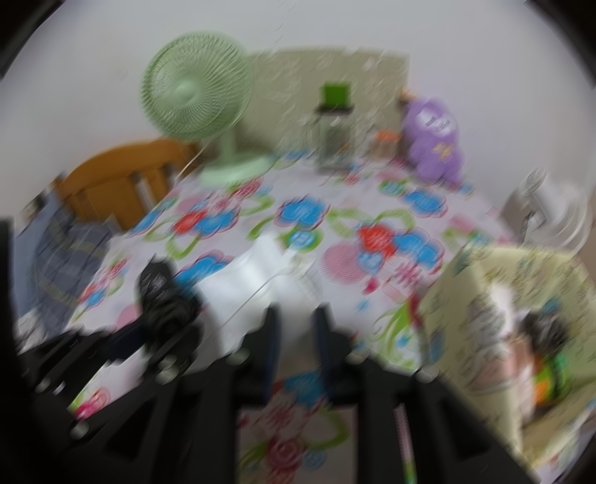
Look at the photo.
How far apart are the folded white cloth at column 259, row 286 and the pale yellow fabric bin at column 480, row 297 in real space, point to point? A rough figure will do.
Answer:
about 132 mm
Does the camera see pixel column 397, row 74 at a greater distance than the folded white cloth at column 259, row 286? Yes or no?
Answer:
yes
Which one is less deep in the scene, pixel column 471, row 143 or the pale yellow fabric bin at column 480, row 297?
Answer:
the pale yellow fabric bin at column 480, row 297
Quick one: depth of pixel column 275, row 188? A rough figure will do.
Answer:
about 413 mm
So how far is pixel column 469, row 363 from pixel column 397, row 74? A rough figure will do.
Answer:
about 586 mm
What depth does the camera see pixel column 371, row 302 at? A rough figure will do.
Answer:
about 220 mm
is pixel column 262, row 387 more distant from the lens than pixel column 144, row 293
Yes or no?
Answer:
no
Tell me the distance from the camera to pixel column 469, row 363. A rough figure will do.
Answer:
about 96 mm
